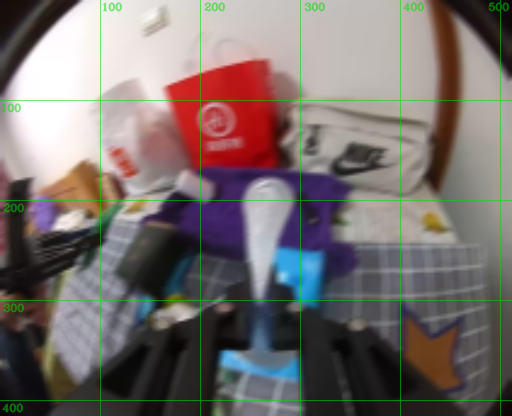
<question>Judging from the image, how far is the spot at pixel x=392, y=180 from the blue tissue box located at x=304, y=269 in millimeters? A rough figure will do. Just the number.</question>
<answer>294</answer>
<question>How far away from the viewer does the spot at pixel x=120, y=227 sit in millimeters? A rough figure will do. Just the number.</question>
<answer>406</answer>
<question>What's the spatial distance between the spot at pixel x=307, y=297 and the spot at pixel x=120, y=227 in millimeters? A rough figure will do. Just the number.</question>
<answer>457</answer>
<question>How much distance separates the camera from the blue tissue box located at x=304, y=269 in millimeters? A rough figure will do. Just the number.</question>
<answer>217</answer>
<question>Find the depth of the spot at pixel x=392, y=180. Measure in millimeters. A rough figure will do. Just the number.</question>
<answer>342</answer>
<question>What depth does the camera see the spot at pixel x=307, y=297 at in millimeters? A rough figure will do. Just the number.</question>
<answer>192</answer>
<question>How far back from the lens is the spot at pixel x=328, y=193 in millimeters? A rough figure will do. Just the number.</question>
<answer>349</answer>
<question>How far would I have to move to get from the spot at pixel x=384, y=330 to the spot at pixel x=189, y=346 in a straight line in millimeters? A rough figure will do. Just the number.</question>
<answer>251</answer>
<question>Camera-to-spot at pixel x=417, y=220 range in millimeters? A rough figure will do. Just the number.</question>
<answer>297</answer>
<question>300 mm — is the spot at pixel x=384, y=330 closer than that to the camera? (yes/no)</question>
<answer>yes</answer>
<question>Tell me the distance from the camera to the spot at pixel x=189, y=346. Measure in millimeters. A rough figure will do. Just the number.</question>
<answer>51</answer>
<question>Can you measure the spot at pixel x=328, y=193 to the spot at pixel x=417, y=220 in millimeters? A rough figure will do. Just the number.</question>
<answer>199</answer>
